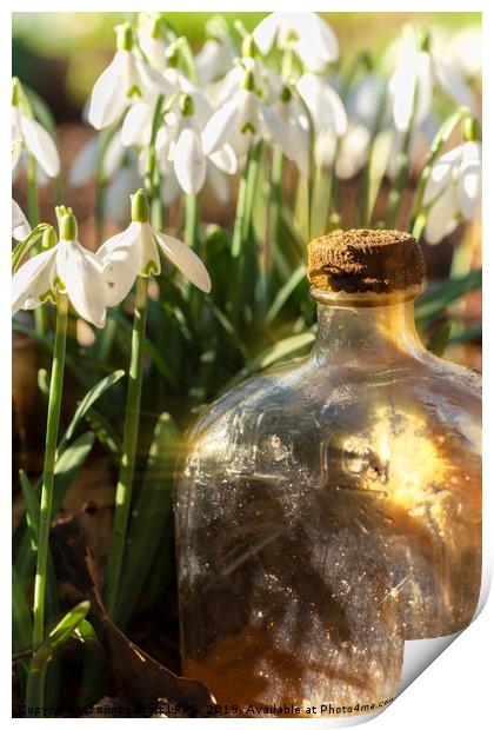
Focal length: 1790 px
The green flower stalk at [127, 427]: how wide?
0.4 cm
How far off is the green leaf at [149, 517] from whoever took this picture?
46.0 cm
To grasp the glass bottle at [334, 499], what opening width is needed?
7.3 cm
Looking at the green leaf at [149, 517], how wide is it?
0.9 cm
What would the green flower stalk at [127, 427] measure tip to tip?
10.6 cm
The cork stopper: how long?
2.8 cm
depth of the cork stopper
42.2 cm
